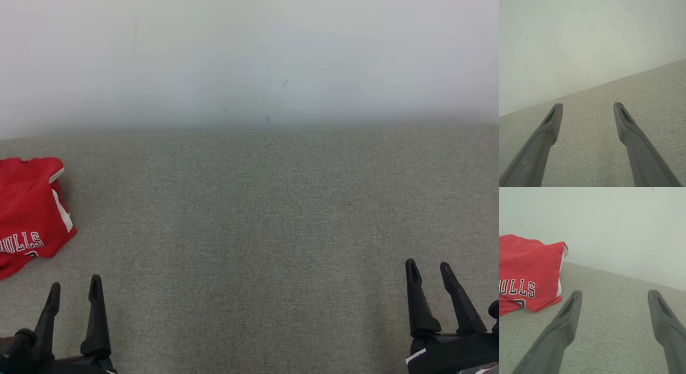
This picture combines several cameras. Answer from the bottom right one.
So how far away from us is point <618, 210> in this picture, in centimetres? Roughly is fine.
54cm
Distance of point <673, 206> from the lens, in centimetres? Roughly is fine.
51cm
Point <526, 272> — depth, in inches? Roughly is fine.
10in
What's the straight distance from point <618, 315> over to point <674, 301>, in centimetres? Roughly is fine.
18cm
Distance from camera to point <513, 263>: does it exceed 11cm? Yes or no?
yes
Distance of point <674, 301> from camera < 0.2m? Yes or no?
no
